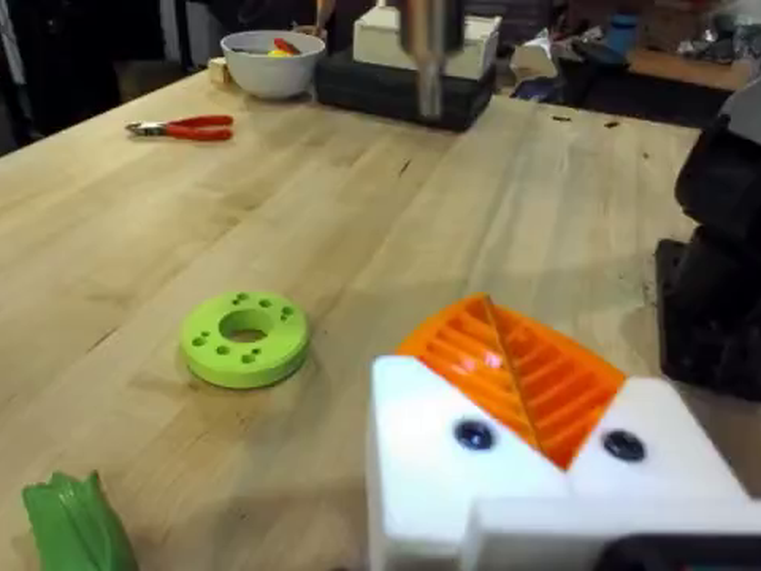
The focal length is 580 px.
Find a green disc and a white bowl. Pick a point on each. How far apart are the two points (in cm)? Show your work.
Green disc: at (246, 327), depth ≈ 42.6 cm
White bowl: at (275, 78), depth ≈ 81.7 cm
Offset across the image ≈ 32.9 cm
Depth offset = 81.7 − 42.6 = 39.1 cm
Total distance = √(offset across the image² + depth offset²) = √(32.9² + 39.1²) = 51.1 cm
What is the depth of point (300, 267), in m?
0.509
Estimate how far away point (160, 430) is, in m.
0.356
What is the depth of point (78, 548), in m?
0.260
